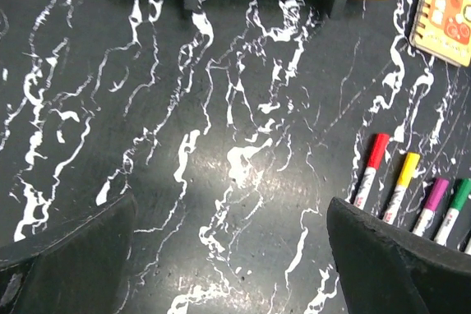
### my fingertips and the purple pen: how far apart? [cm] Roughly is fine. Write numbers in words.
thirty-two centimetres

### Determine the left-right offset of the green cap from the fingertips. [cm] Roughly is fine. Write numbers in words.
right: twenty-seven centimetres

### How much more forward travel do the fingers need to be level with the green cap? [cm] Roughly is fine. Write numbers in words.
fourteen centimetres

